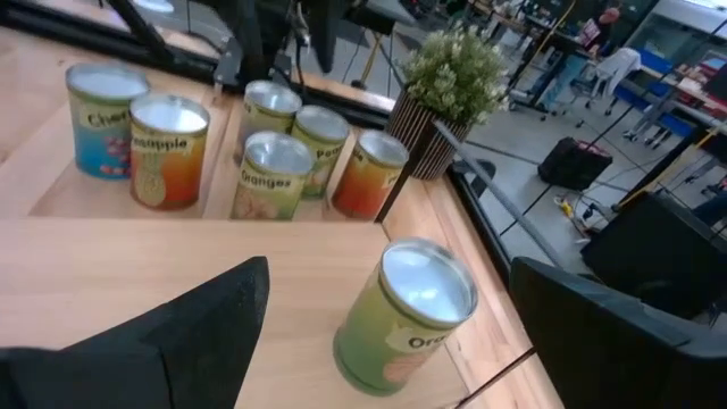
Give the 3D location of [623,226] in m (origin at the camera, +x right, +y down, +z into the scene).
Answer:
(1.512, 0.111, 2.101)

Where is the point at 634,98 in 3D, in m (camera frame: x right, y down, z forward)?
(3.492, -1.391, 4.644)

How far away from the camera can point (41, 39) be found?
53.1 cm

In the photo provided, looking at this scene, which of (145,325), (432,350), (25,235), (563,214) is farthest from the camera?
(563,214)

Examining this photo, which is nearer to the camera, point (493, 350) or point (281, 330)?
point (281, 330)

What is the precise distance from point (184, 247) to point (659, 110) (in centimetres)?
534.1

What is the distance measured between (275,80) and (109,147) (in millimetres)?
345

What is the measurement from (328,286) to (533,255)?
2165 mm

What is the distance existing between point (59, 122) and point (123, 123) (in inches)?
5.05

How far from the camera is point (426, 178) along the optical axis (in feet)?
2.090

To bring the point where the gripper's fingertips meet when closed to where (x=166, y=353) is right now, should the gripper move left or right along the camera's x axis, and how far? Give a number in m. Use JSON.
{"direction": "left", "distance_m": 0.042}

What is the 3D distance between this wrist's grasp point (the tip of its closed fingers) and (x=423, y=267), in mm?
141

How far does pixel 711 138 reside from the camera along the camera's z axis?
210.1 centimetres

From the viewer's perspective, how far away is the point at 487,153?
10.060 feet

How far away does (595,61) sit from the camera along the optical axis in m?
4.119

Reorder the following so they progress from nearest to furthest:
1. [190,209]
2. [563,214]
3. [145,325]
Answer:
[145,325] → [190,209] → [563,214]

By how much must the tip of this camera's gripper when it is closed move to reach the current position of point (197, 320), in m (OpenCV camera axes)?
(-0.041, 0.002, -0.042)

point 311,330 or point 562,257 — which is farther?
point 562,257

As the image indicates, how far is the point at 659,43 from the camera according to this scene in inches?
166.09

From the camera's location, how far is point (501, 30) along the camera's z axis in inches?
173.11

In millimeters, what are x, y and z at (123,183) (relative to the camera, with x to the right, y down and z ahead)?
(-253, -25, 389)

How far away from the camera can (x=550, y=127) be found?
14.054 feet

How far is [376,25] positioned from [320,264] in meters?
0.836

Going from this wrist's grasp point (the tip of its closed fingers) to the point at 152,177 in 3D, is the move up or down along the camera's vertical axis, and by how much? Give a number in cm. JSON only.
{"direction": "up", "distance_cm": 4.7}

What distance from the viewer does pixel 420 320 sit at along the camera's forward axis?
0.216m

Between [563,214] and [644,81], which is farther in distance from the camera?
[644,81]

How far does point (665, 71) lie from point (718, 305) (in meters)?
3.520
